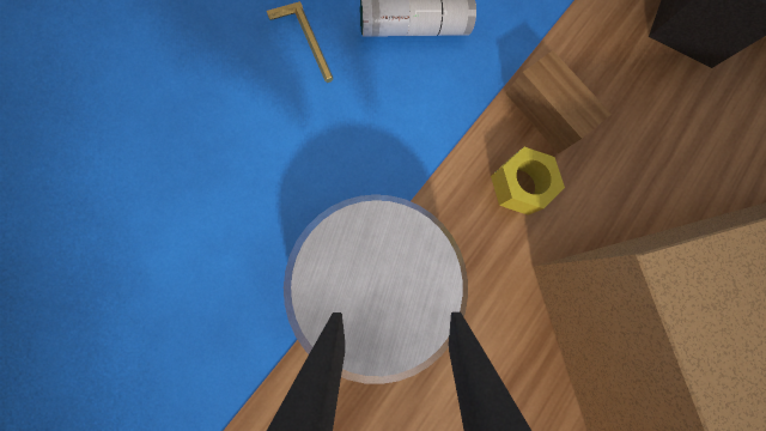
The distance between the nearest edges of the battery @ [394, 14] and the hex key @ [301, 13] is 27 mm.
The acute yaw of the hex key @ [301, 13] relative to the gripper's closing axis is 67°.
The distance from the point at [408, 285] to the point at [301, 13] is 179 mm.
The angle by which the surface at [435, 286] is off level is 0°.
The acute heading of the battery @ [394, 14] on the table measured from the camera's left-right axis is 5°.
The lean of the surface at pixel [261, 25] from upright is 90°.
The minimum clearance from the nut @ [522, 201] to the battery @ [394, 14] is 84 mm.
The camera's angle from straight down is 13°.
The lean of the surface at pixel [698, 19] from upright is 0°.
